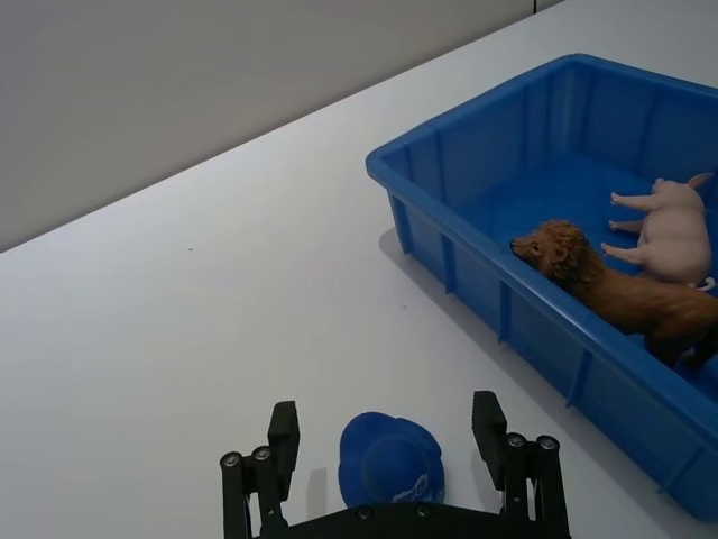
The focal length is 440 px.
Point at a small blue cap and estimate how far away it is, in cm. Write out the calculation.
Position in the image: (389, 460)
Edge pixels: (339, 460), (441, 455)
Size in pixels = sqrt((441 - 339)^2 + (460 - 455)^2) = 102 px
True size ≈ 4.2 cm
Distance from the camera = focal length * true size / size in pixels = 440 * 4.2 / 102 = 18.1 cm
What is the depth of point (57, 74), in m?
0.372
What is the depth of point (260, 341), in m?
0.274
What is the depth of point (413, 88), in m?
0.473
